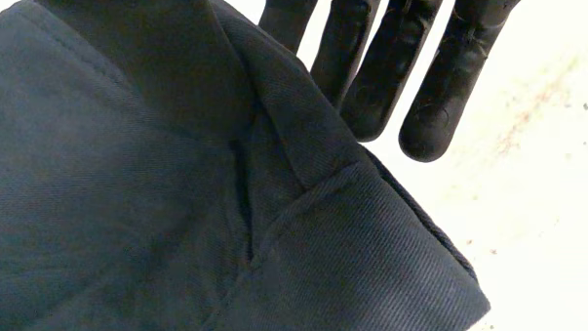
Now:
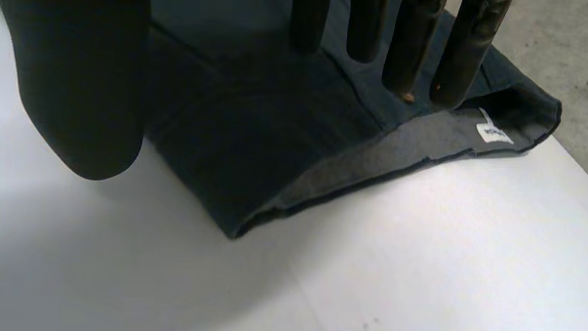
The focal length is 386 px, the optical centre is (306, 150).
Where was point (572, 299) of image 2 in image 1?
out of view
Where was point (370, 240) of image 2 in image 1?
out of view
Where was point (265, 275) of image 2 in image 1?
out of view
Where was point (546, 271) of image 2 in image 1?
out of view
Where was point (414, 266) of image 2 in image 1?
out of view
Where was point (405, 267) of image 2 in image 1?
out of view
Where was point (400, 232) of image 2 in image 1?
out of view
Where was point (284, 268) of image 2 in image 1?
out of view
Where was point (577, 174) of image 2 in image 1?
out of view
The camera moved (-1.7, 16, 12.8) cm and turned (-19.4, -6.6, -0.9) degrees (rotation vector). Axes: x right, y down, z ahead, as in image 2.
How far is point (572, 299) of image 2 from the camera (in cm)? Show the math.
Match in image 1: out of view, so can't triangulate
Depth by eye ≈ 23.8 cm
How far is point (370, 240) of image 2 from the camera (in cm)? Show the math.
Match in image 1: out of view, so can't triangulate
Depth by eye ≈ 16.4 cm
